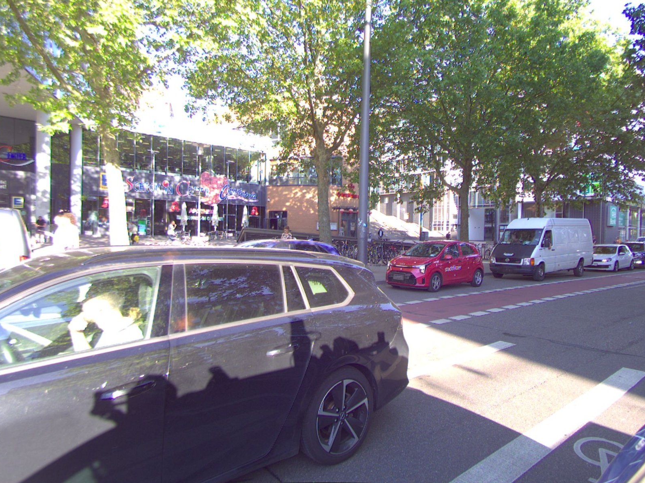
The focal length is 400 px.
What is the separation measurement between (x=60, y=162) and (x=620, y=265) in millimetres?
41059

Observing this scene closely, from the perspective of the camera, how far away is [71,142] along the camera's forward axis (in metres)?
34.0

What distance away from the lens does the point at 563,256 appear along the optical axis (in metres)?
16.5

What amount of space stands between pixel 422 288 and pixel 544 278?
6.60 m

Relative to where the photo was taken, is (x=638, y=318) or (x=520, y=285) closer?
(x=638, y=318)

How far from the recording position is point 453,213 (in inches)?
2814

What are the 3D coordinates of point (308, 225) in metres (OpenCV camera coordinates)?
(-1.62, -1.79, 45.06)

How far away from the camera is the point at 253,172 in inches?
1883

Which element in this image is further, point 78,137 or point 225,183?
point 225,183

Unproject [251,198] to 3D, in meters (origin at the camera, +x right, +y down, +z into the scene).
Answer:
(-8.07, -4.68, 45.36)

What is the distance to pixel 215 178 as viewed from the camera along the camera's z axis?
141 feet

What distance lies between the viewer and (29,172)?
1139 inches

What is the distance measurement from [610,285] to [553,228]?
3.30 m

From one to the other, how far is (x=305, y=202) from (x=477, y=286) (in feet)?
110

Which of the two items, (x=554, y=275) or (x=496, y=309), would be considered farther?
(x=554, y=275)

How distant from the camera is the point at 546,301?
9.69 m

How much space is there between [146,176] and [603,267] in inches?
1457

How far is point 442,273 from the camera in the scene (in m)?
11.8

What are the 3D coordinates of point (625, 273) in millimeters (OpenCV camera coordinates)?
(14111, 1417, 18603)

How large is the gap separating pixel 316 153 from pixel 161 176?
26038mm

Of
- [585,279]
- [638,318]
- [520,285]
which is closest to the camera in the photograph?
[638,318]

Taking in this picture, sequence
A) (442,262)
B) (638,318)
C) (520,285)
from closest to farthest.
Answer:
(638,318) → (442,262) → (520,285)

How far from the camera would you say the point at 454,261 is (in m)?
12.1
